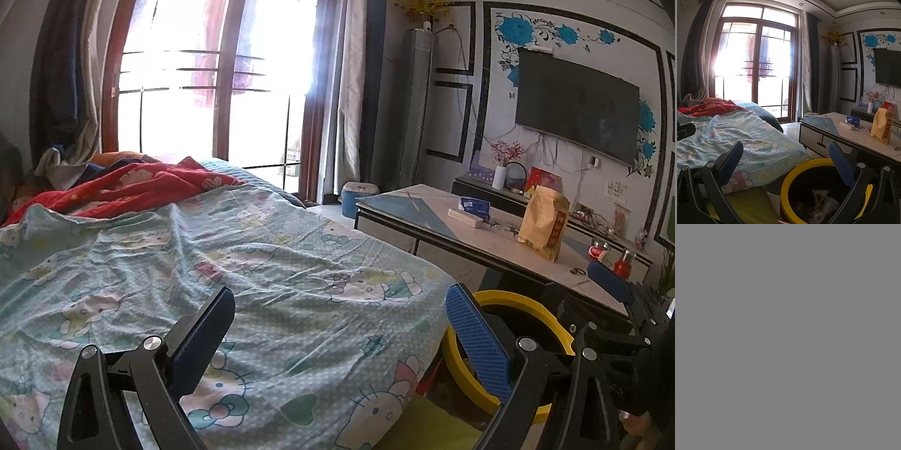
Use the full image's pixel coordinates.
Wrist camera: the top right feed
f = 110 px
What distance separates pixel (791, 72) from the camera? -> around 7.1 feet
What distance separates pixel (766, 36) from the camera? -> around 5.6 feet
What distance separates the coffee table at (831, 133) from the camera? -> around 2.6 feet
